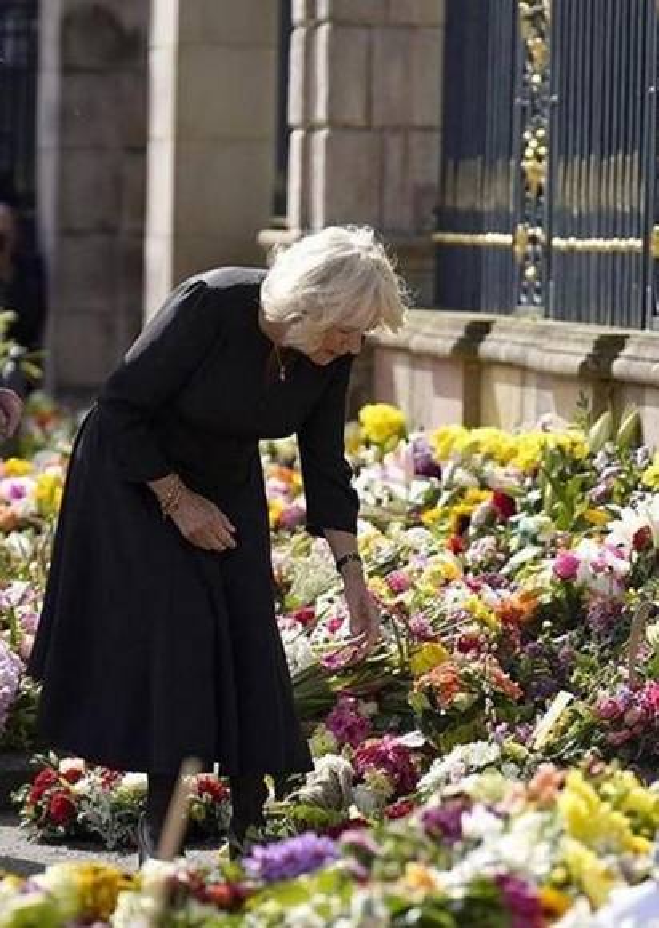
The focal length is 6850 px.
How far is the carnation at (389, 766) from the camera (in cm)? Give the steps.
Opposite edges: (355, 750), (418, 780)
Real size ~ 16.6 cm
Size in the image = sqrt((418 - 355)**2 + (780 - 750)**2) = 70 px
Distance from the camera = focal length * real size / size in the image = 6850 * 16.6 / 70 = 1624.4 cm
